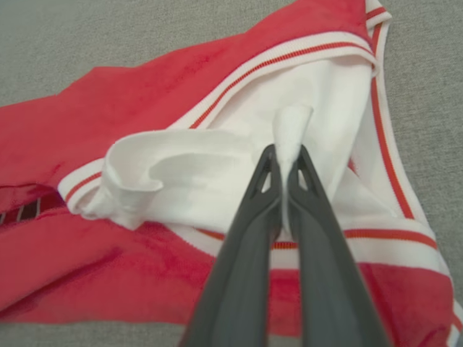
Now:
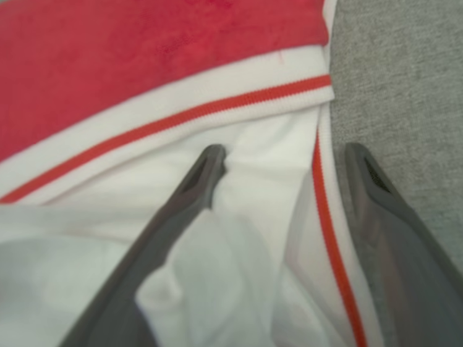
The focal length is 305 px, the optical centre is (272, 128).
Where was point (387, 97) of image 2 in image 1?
[427, 96]
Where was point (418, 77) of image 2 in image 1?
[444, 85]
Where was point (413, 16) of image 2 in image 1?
[438, 54]
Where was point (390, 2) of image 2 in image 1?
[424, 47]
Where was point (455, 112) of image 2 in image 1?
out of view
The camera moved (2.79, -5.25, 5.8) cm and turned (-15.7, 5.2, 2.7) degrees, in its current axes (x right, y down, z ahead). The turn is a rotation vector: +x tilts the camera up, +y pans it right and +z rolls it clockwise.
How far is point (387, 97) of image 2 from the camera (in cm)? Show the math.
Same point in image 1: (427, 96)
Lens distortion: small
Without the rotation = (427, 96) rotated by (15.7, -5.2, -2.7) degrees = (399, 3)
Disparity in y = 3 - 97 = -94 px
Pixels from centre = 3 - 128 = -125 px
Depth = (focal length * move down - pixels from centre * move ahead) / disparity = (305 * (-5.25) - (-125) * 5.8) / (-94) = (-1601.25 - (-725)) / (-94) = -876.25 / (-94) = 9.3 cm
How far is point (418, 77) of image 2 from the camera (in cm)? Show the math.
Same point in image 1: (444, 85)
Lens distortion: small
Without the rotation = (444, 85) rotated by (15.7, -5.2, -2.7) degrees = (417, -10)
Disparity in y = -10 - 77 = -87 px
Pixels from centre = -10 - 128 = -138 px
Depth = (focal length * move down - pixels from centre * move ahead) / disparity = (305 * (-5.25) - (-138) * 5.8) / (-87) = (-1601.25 - (-800.4)) / (-87) = -800.85 / (-87) = 9.2 cm
